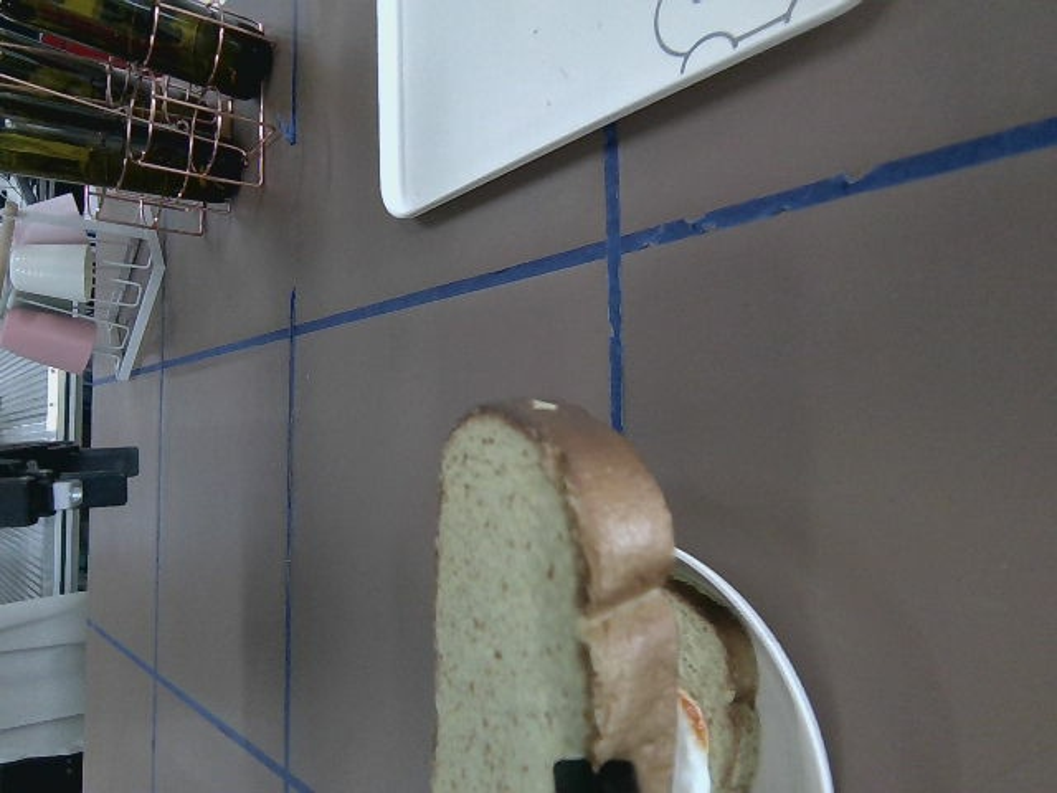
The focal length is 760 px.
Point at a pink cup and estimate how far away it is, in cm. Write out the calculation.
Location: (53, 339)
Endpoints: (39, 363), (53, 313)
Span in pixels = √((53 − 39)² + (363 − 313)²) = 52 px
Physical span ≈ 8.1 cm
Depth = focal length × physical span / span in pixels = 760 × 8.1 / 52 = 118.4 cm
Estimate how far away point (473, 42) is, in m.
0.503
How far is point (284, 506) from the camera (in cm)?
70.6
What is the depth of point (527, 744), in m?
0.156
